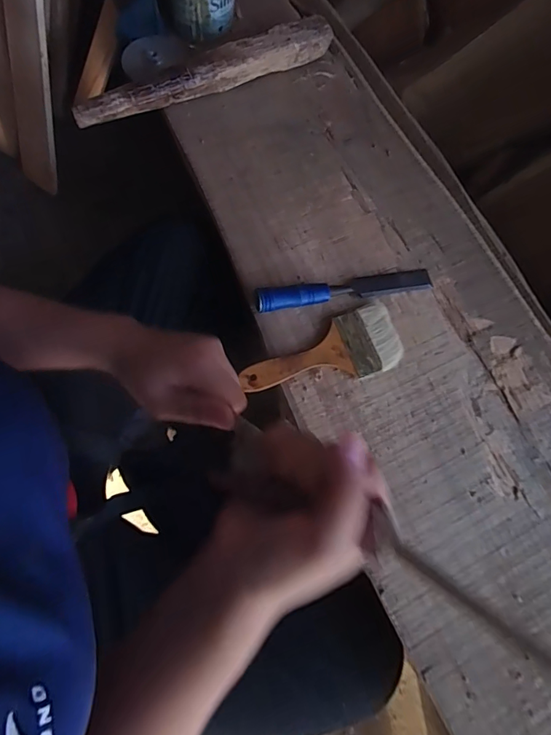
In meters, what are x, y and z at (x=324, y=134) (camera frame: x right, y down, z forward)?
(0.069, -0.335, 0.540)

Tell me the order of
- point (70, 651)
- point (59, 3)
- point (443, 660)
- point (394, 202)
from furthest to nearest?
point (59, 3) > point (394, 202) > point (443, 660) > point (70, 651)

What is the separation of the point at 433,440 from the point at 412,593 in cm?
13.9

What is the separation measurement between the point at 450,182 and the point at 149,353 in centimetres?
50.0

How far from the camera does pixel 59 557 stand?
29.4 cm

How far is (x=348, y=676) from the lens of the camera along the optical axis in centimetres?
57.4

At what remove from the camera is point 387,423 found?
0.513 m

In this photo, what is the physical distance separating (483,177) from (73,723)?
28.08 inches

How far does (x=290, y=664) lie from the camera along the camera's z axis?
0.584m

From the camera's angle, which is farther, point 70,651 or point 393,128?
point 393,128

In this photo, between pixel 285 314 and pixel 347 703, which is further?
pixel 347 703

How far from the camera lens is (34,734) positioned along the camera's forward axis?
243 mm

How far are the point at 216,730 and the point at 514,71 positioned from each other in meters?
0.863

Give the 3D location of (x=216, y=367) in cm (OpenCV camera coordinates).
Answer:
(-4.7, -1.1, 33.4)

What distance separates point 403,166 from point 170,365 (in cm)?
43.7

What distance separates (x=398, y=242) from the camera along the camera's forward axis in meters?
0.541

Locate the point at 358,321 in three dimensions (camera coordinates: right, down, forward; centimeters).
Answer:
(9.1, -7.0, 50.9)

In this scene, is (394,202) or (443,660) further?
(394,202)

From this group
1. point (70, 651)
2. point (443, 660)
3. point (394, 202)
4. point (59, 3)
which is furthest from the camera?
point (59, 3)

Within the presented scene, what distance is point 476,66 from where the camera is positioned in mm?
555

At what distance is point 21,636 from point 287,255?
0.409 metres

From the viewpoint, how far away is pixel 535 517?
0.526 m

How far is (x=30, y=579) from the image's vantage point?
0.261 meters
